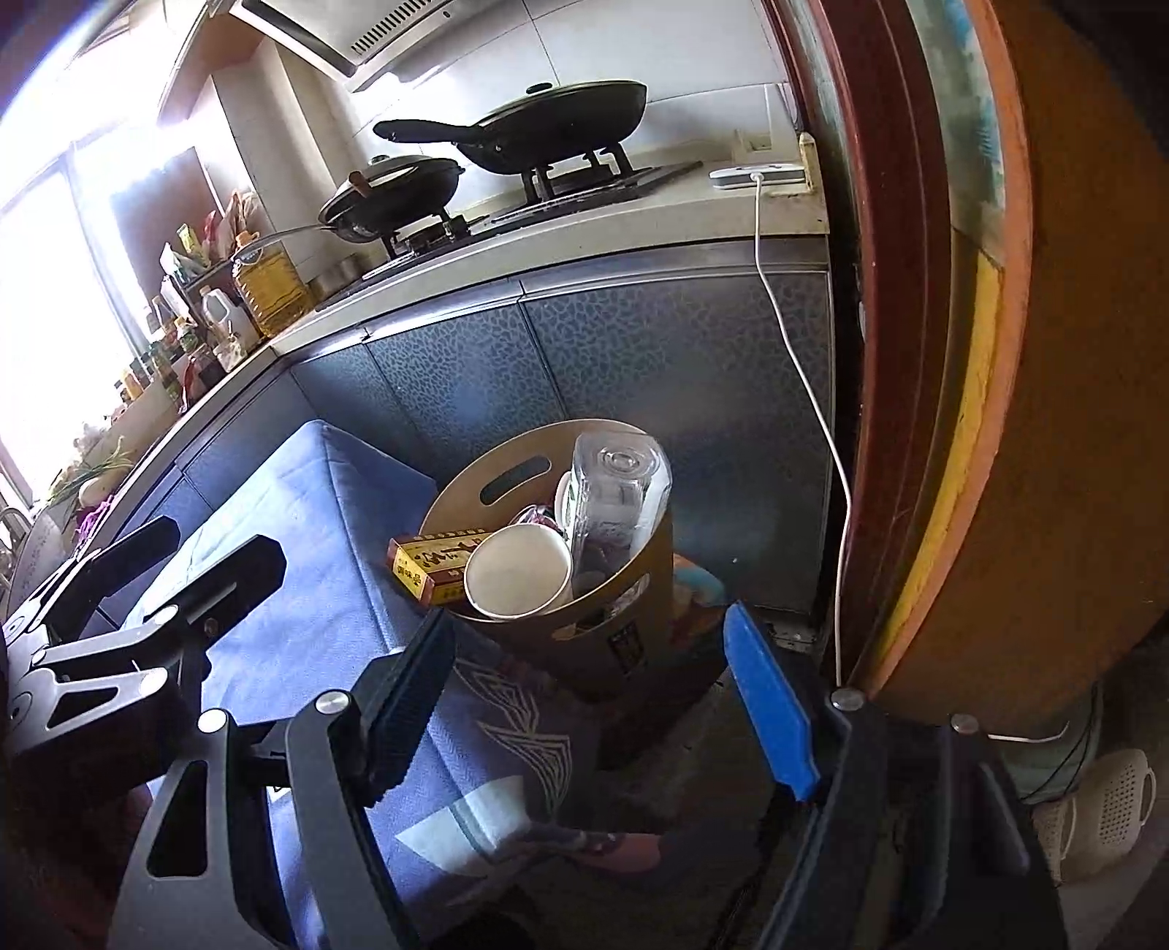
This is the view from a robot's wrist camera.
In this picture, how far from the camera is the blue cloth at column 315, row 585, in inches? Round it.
11 in.
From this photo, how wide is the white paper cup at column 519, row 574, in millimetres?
72 mm.
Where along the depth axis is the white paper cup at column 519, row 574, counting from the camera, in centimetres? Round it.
29 cm.
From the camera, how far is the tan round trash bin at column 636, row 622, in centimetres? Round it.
32 cm.
